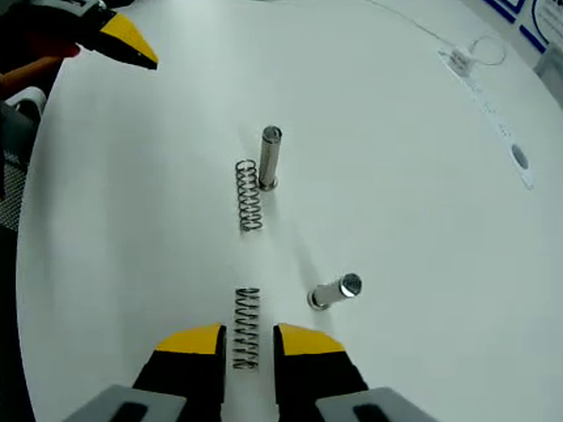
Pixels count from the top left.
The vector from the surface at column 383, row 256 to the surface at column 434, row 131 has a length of 16.4 centimeters.
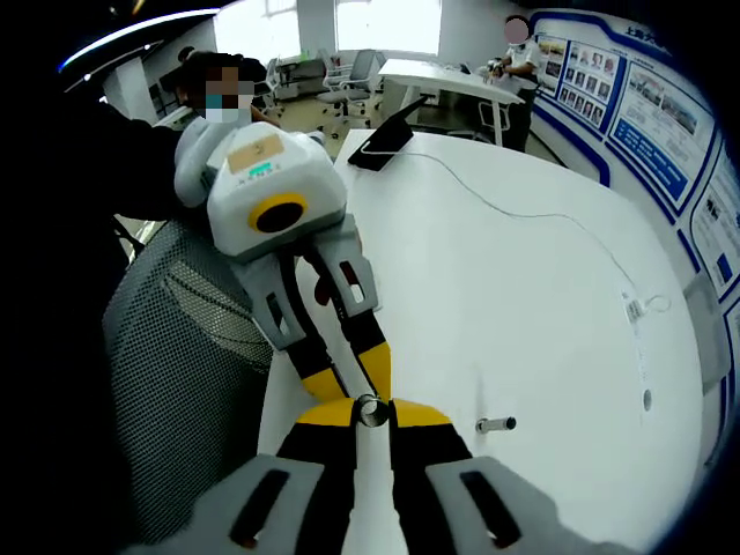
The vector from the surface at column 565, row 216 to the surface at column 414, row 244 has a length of 37.4 centimeters.
